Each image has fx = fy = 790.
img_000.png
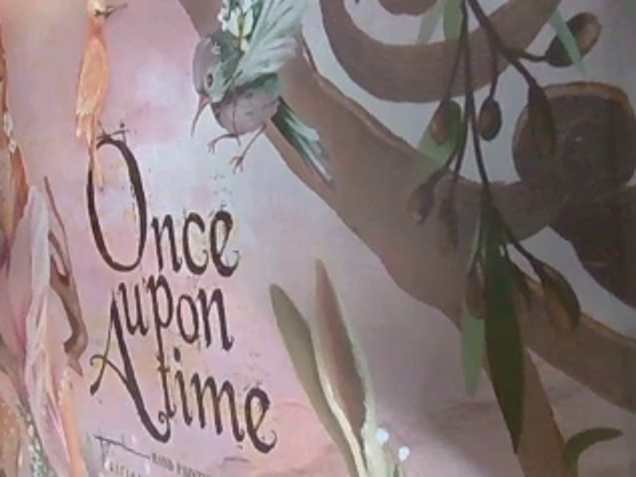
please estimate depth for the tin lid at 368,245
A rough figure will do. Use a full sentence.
The camera's distance to the tin lid at 368,245 comes out to 10 cm.

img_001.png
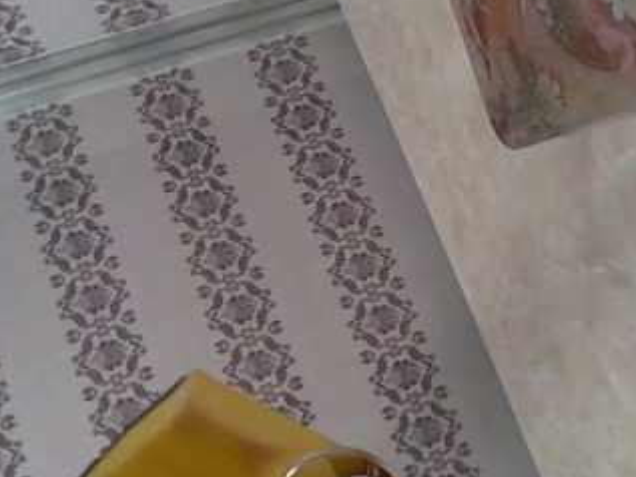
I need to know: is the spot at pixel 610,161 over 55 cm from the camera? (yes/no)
No.

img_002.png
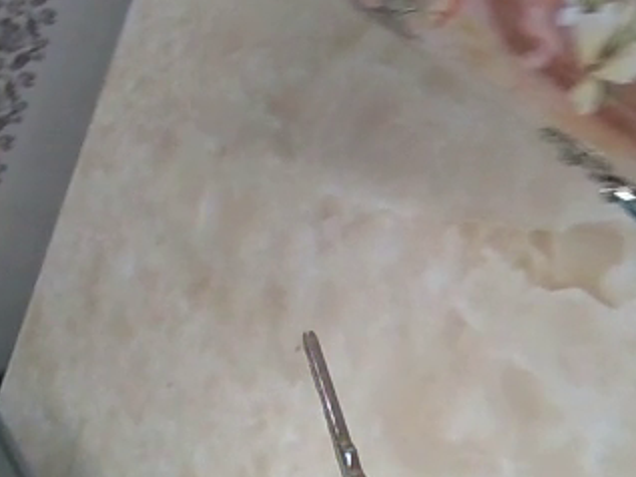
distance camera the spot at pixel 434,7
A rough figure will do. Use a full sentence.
From the viewpoint of this photo, the spot at pixel 434,7 is 23 cm away.

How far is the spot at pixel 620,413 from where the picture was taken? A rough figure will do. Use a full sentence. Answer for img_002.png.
From the look of it, the spot at pixel 620,413 is 24 cm from the camera.

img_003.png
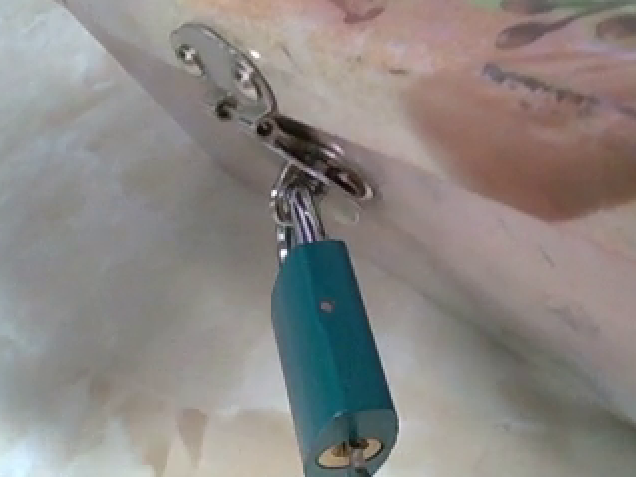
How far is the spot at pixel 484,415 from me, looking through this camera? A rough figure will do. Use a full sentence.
The spot at pixel 484,415 is at a depth of 14 cm.

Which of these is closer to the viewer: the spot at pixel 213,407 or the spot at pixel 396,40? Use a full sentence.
Between the spot at pixel 213,407 and the spot at pixel 396,40, the one more in the foreground is the spot at pixel 396,40.

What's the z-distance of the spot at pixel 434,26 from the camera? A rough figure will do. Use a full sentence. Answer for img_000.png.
The distance from the camera to the spot at pixel 434,26 is 9 cm.

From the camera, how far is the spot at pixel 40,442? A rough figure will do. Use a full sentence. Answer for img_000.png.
The spot at pixel 40,442 lies at roughly 20 cm from the camera.

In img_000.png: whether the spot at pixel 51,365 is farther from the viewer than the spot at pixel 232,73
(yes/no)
Yes.

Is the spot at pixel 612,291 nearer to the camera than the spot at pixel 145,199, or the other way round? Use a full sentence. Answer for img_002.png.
Of the spot at pixel 145,199 and the spot at pixel 612,291, the shallower in depth is the spot at pixel 612,291.

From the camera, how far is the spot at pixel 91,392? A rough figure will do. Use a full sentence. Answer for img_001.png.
The spot at pixel 91,392 sits 78 cm from the camera.

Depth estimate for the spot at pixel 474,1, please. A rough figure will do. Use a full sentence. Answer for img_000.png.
The spot at pixel 474,1 lies at roughly 8 cm from the camera.

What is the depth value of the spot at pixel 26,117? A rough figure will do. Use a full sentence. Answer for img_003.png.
The camera's distance to the spot at pixel 26,117 comes out to 33 cm.

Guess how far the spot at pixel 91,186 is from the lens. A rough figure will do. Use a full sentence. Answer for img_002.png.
The picture puts the spot at pixel 91,186 at a depth of 65 cm.

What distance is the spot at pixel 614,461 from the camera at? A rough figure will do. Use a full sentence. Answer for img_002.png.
From the look of it, the spot at pixel 614,461 is 24 cm from the camera.

